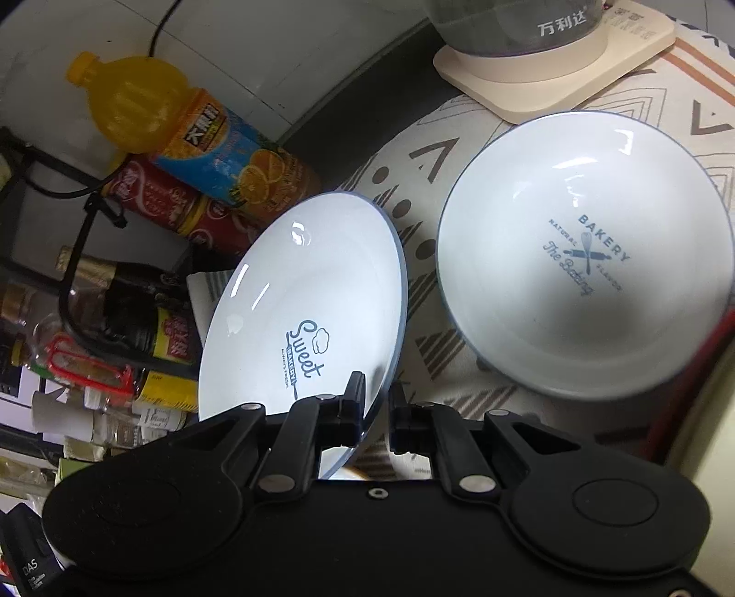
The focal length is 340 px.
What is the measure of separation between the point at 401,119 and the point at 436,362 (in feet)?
0.748

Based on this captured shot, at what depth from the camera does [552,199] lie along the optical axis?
18.6 centimetres

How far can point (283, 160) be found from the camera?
0.293 m

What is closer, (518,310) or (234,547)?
(234,547)

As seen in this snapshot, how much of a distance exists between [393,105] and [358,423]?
31.0 cm

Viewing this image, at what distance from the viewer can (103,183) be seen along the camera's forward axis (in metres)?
0.220

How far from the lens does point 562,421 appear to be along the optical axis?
15.4 centimetres

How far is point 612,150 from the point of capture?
157mm

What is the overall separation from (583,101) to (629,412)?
0.715ft

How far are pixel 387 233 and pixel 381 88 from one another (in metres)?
0.235

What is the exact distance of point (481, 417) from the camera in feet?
0.587

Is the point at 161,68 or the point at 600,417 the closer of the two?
the point at 600,417

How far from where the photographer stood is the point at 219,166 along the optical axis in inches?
9.88

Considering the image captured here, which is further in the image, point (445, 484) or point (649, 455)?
point (649, 455)

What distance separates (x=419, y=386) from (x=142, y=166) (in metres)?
0.312

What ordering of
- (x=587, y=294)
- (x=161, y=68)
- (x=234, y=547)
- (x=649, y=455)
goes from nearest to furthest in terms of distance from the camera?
1. (x=234, y=547)
2. (x=649, y=455)
3. (x=587, y=294)
4. (x=161, y=68)

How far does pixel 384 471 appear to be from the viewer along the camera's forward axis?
20.1 cm

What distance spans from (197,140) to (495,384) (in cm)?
27.9

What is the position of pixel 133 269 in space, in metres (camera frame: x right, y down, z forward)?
(-0.262, -0.037, 0.300)

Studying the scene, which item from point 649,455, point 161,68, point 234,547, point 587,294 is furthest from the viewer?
point 161,68

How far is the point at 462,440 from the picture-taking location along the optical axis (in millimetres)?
75

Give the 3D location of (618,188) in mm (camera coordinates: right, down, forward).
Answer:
(147, -70, 162)

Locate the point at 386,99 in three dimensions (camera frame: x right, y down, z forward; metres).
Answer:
(0.009, -0.208, 0.305)
